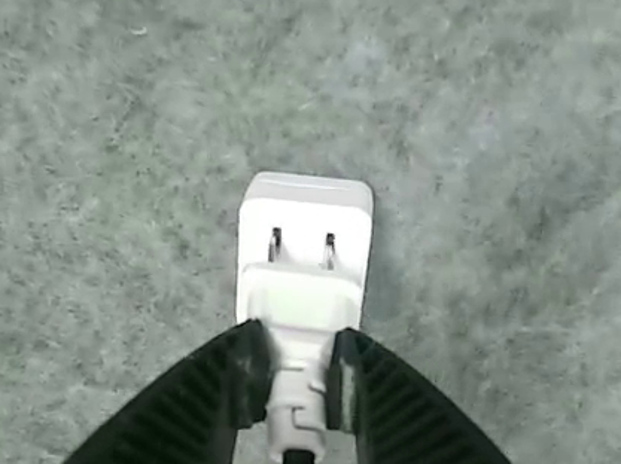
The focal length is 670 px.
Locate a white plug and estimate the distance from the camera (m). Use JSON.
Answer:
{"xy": [300, 299], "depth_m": 0.138}

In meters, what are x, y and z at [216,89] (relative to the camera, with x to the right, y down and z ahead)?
(-0.022, -0.033, 0.158)

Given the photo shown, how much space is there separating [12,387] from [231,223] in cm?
8.5

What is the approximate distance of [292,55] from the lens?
0.505ft

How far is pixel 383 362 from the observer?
12.2 cm

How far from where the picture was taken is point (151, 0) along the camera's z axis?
5.93 inches

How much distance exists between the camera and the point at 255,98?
0.520ft

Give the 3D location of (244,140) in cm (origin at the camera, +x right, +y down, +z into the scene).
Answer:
(-1.6, -2.2, 16.3)

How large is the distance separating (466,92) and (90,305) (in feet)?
0.373

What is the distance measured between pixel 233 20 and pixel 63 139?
51 mm

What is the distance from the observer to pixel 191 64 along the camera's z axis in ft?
0.512

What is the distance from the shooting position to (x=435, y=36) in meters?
0.150

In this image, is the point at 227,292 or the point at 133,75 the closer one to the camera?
the point at 133,75

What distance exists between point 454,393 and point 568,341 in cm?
3.5

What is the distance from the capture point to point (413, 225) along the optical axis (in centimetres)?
17.0

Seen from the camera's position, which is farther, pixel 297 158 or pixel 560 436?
pixel 560 436

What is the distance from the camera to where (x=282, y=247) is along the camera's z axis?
5.69 inches

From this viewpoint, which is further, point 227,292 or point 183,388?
point 227,292
